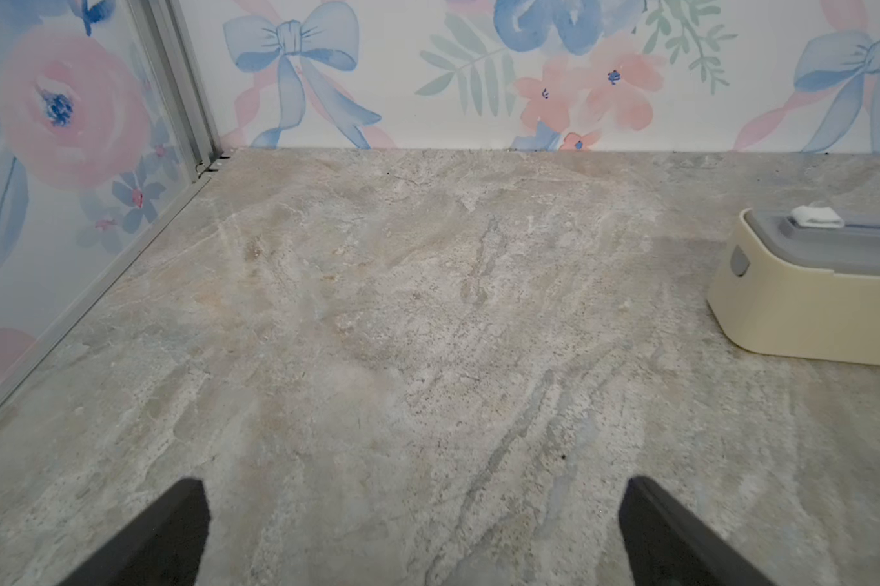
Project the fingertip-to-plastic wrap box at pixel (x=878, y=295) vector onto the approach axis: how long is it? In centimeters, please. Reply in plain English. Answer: Around 11.1 cm forward.
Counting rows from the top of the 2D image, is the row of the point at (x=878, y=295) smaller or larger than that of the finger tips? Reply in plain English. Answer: The row number is smaller for the point at (x=878, y=295).
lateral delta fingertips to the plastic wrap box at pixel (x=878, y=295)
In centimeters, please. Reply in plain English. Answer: Estimate: 21.8 cm right.
